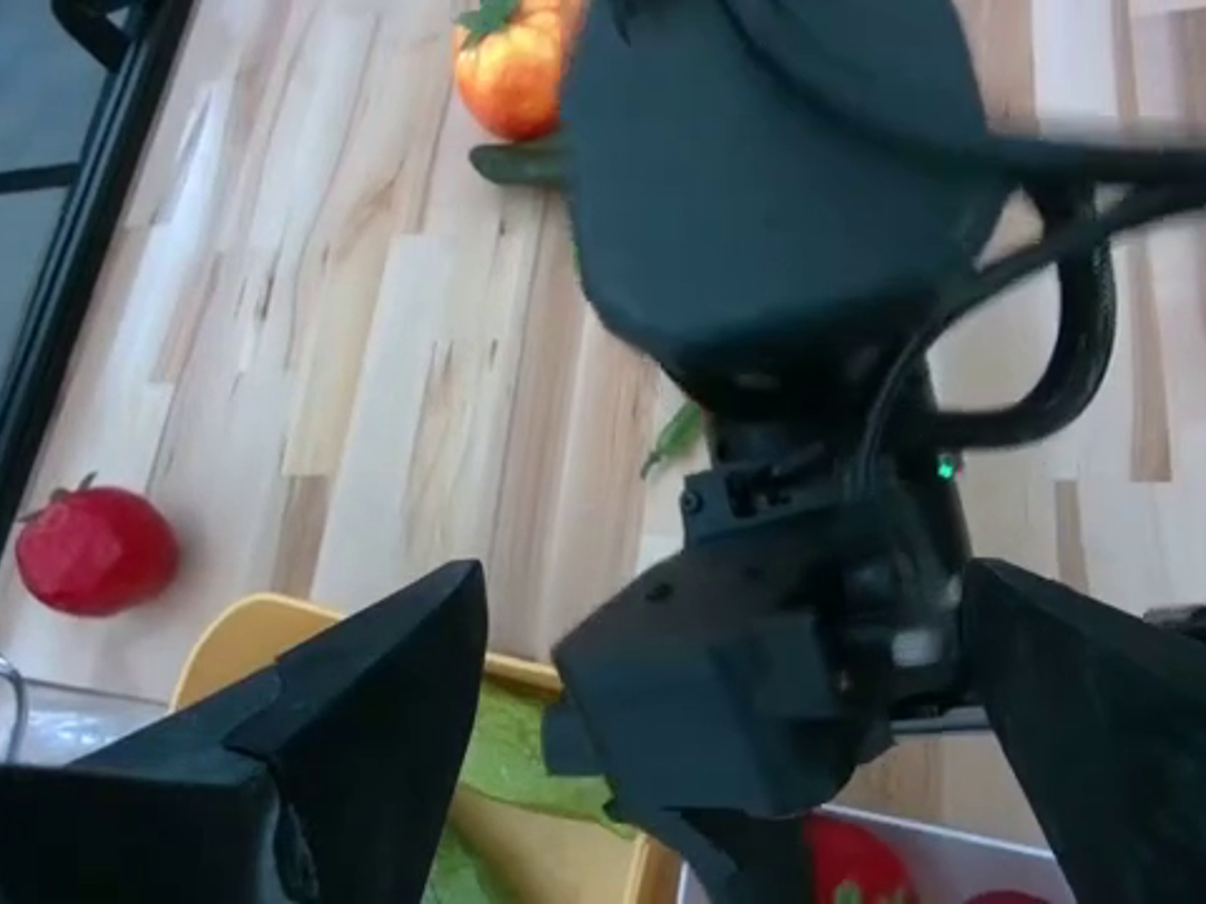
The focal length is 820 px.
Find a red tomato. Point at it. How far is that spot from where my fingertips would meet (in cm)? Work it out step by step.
Where the fingertips would meet: at (724, 602), depth ≈ 11.0 cm
Red tomato: at (96, 543), depth ≈ 40.4 cm
Ahead = object depth − fingertip depth = 40.4 − 11.0 = 29.4 cm
Right of the fingertips ≈ -28.6 cm
Down from the fingertips ≈ 2.3 cm
Distance = √(ahead² + right² + down²) = √(29.4² + (-28.6)² + 2.3²) = 41.1 cm
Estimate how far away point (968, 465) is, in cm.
35.1
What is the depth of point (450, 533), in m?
0.411
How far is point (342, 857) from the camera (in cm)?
6.9
